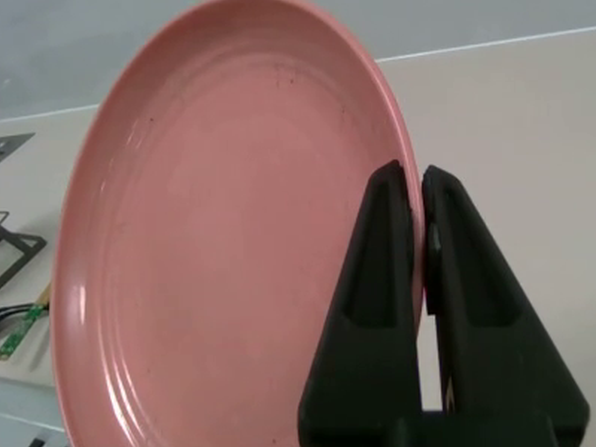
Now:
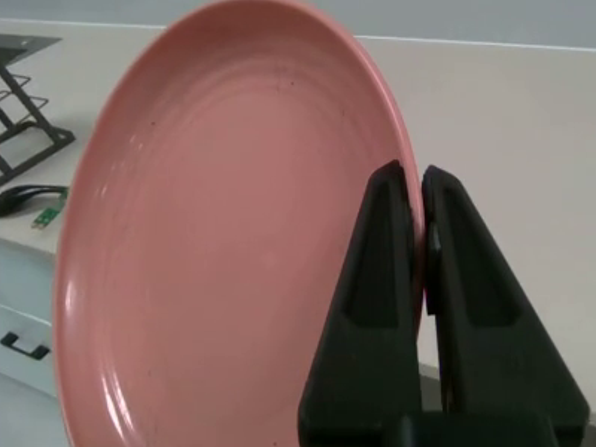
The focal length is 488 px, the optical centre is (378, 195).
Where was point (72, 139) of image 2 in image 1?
[42, 244]
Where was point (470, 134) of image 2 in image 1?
[435, 161]
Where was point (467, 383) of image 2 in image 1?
on the gripper
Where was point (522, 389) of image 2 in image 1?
on the gripper
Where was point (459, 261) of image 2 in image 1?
on the gripper
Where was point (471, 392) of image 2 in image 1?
on the gripper
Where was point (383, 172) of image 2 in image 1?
on the gripper
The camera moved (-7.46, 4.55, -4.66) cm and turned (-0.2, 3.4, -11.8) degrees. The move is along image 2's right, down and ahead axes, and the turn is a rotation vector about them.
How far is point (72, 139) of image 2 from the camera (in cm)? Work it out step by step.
Same point in image 1: (42, 244)
Lens distortion: small
Corrected for the turn = (42, 244) rotated by (0.2, -3.4, 11.8) degrees = (-5, 169)
Shift in x = -5 - 72 = -77 px
Pixels from centre = -5 - 378 = -383 px
Depth = (focal length * move right - pixels from centre * move ahead) / shift = (488 * (-7.46) - (-383) * (-4.66)) / (-77) = (-3640.48 - 1784.78) / (-77) = -5425.26 / (-77) = 70.5 cm
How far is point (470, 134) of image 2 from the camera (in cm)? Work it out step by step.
Same point in image 1: (435, 161)
Lens distortion: small
Corrected for the turn = (435, 161) rotated by (0.2, -3.4, 11.8) degrees = (412, 169)
Shift in x = 412 - 470 = -58 px
Pixels from centre = 412 - 378 = 34 px
Depth = (focal length * move right - pixels from centre * move ahead) / shift = (488 * (-7.46) - 34 * (-4.66)) / (-58) = (-3640.48 - (-158.44)) / (-58) = -3482.04 / (-58) = 60.0 cm
